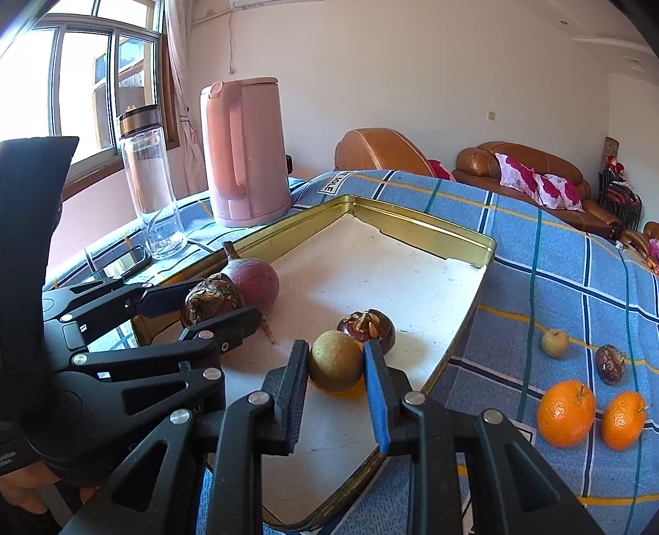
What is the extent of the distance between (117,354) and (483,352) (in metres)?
0.232

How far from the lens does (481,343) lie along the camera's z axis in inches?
7.19

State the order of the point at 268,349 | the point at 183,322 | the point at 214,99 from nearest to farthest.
the point at 183,322, the point at 268,349, the point at 214,99

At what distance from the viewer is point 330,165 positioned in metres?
2.330

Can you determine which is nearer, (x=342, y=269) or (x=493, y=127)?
(x=342, y=269)

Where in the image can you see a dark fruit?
(610, 364)

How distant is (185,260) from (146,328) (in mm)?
146

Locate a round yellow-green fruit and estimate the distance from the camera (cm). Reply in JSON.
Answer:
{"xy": [335, 360], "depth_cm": 10.5}

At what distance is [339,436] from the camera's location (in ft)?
0.411

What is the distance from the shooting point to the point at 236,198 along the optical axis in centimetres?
33.4

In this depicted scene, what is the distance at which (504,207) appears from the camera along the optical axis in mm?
288

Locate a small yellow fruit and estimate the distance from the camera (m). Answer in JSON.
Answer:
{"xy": [555, 342], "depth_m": 0.152}

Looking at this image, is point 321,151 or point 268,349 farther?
point 321,151

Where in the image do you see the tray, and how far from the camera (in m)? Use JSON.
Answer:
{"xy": [416, 230], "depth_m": 0.290}

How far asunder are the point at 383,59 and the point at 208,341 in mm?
2590

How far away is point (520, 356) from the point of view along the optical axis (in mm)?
163

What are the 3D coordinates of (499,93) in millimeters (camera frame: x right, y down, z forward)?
(1734, -1838, 1839)

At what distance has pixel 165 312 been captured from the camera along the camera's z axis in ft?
0.464

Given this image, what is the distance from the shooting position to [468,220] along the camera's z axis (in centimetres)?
29.9

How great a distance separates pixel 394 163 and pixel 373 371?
1196 mm

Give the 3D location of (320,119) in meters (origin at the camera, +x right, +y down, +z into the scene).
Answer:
(-0.088, -1.338, 2.094)
